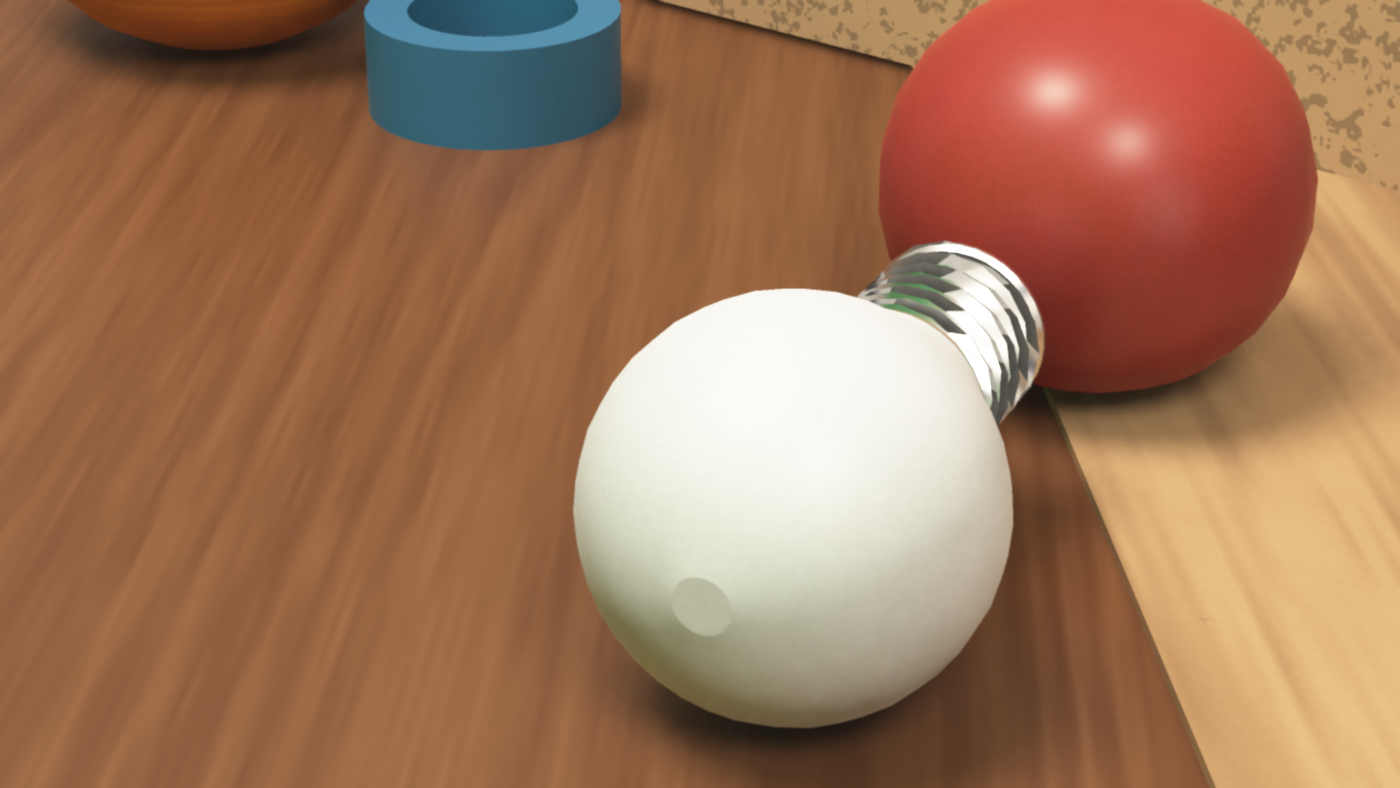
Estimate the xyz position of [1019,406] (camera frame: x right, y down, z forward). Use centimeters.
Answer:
(4.8, 0.2, 42.2)

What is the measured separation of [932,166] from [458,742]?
0.113m

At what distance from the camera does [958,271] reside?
37.0 centimetres

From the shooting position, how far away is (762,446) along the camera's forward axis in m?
0.313

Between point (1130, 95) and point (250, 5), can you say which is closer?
point (1130, 95)

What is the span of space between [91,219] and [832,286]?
0.129 m

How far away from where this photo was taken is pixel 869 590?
1.031ft

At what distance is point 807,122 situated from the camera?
530 millimetres

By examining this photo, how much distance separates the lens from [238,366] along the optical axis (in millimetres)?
433

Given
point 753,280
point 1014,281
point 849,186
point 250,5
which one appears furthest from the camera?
point 250,5

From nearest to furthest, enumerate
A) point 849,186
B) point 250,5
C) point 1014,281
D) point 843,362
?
point 843,362
point 1014,281
point 849,186
point 250,5

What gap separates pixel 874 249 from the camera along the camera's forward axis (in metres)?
0.475

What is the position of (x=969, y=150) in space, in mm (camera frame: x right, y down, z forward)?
(38, -34, 394)

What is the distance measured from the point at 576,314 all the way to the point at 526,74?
76 mm

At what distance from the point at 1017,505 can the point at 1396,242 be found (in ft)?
0.381

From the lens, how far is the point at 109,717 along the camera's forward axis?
0.344m

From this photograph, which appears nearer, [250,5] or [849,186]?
[849,186]

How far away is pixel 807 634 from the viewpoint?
315 mm

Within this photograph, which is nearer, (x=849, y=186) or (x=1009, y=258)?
(x=1009, y=258)

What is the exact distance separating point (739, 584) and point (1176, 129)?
0.111 m

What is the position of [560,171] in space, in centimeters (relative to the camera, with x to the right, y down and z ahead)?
(-2.5, -4.0, 50.7)

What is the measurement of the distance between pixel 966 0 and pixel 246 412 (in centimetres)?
18.6

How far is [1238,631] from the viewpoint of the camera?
36.0 cm
